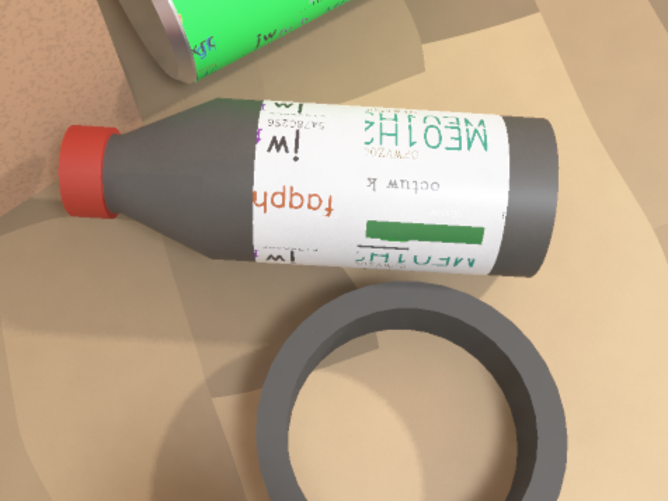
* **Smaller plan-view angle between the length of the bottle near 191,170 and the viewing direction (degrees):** 88°
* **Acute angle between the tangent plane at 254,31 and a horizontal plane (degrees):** 89°
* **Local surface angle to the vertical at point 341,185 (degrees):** 63°
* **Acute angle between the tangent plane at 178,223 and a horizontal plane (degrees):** 69°
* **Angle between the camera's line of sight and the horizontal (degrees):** 68°
